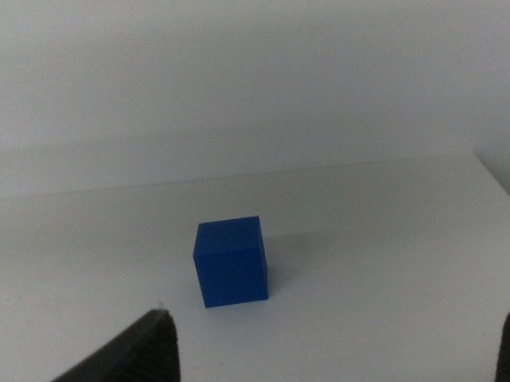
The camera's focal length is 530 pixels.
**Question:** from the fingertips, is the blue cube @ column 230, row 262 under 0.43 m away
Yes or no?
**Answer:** Yes

